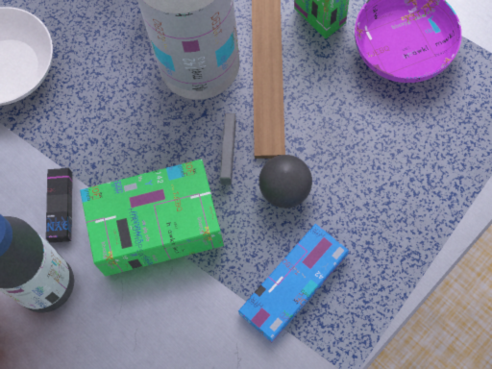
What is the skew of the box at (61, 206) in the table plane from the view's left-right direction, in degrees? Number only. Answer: 86
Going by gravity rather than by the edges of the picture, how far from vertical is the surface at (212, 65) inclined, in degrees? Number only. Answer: 0
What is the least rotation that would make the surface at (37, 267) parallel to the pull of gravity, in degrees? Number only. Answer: 0
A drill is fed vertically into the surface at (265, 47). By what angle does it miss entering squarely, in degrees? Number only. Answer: 0
